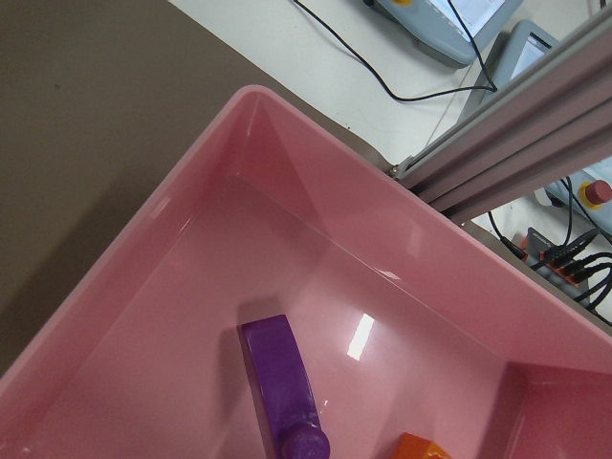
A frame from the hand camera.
Query: ok so the spot at 511,32 and the spot at 148,117, which one is further away from the camera in this shot
Result: the spot at 511,32
Query: Estimate the distance from the camera to the spot at 229,88.
Result: about 36.3 centimeters
Query: I need to know: is the spot at 104,151 over 23 centimeters from the camera?
Result: yes
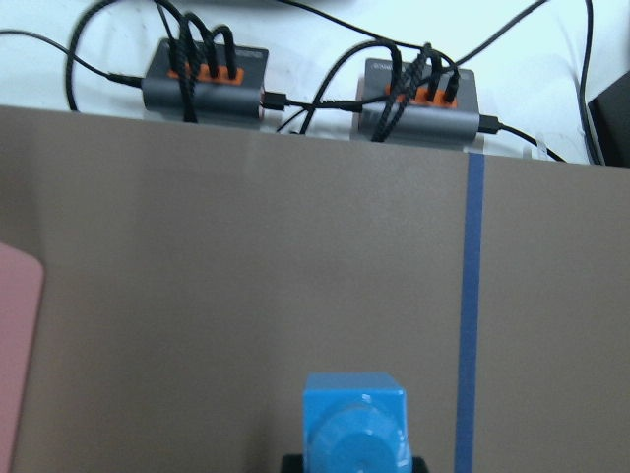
Query: ok so the spot at 87,210 and the spot at 225,27, which one is further away from the camera in this shot
Result: the spot at 225,27
Query: Estimate the distance from the camera to the spot at 239,55.
Result: about 37.7 centimeters
Query: I need to know: is the spot at 140,17 over 30 centimeters from the camera?
Result: yes
